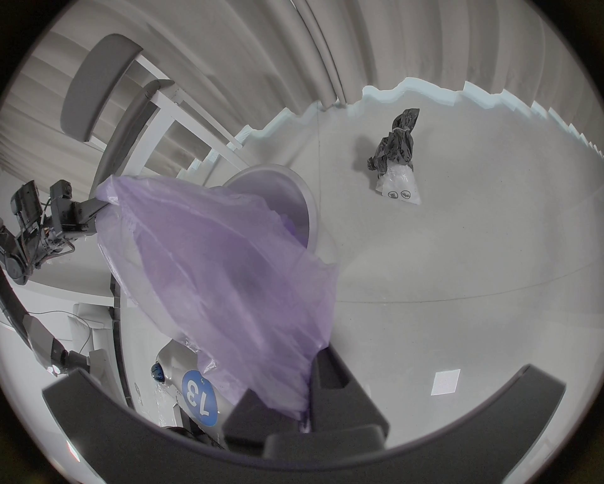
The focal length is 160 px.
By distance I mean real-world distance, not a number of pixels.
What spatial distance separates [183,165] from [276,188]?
39.69 inches

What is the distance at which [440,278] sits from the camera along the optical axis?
280 mm

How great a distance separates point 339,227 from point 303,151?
0.316m

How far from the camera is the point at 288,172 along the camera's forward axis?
0.670ft

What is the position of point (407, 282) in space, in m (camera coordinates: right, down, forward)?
(0.232, 0.086, 0.310)

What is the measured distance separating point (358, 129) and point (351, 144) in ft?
0.240

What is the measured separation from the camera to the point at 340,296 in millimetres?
366

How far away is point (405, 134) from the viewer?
0.235 metres

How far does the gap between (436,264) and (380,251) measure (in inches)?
5.17

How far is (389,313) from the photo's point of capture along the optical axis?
309 mm

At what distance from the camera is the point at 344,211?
0.409 metres

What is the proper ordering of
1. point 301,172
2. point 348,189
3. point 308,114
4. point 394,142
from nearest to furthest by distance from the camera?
point 394,142, point 348,189, point 301,172, point 308,114

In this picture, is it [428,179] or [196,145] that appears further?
[196,145]

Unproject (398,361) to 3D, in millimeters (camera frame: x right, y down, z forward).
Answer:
(213, 258, 274)

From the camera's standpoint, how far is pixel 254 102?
51.7 cm

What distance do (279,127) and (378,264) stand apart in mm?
671

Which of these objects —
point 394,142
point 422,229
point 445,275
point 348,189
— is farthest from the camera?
point 348,189

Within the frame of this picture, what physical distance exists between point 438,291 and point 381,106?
1.991 ft

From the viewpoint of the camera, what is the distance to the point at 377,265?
34.6 cm

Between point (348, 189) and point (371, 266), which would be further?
point (348, 189)

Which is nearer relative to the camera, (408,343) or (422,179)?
(408,343)

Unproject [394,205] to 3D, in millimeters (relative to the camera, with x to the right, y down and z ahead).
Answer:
(229, -92, 359)

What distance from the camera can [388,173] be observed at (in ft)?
1.021
